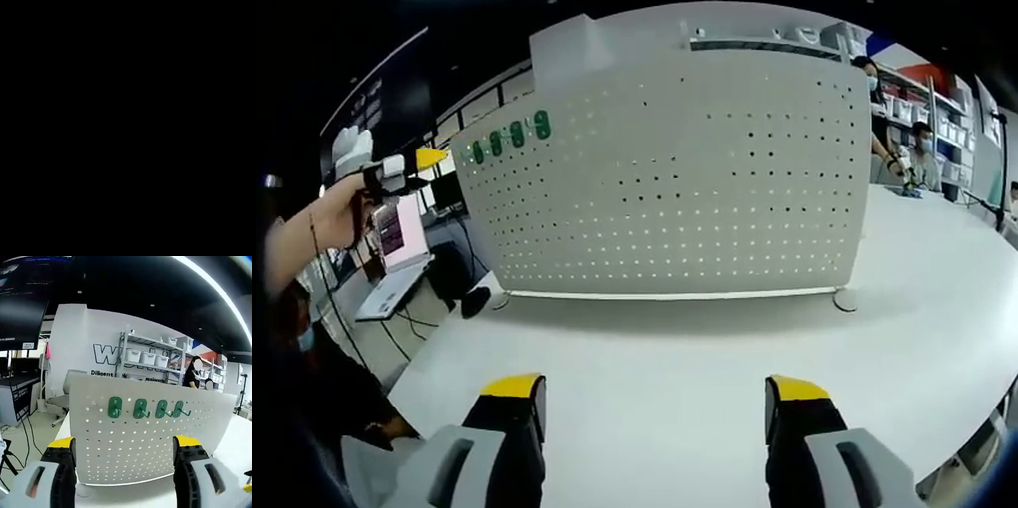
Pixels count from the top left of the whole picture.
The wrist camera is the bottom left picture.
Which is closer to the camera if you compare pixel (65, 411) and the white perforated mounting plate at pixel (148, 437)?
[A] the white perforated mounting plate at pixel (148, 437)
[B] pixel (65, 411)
A
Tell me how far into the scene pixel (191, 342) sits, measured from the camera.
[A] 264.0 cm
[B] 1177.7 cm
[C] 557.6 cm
A
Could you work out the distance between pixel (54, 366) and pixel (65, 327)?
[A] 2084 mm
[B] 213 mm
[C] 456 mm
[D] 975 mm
D
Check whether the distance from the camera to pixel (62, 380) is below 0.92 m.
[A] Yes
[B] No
B
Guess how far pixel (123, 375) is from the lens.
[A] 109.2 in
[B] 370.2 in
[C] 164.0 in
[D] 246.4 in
A
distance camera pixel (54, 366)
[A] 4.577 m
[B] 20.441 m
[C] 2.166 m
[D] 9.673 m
C
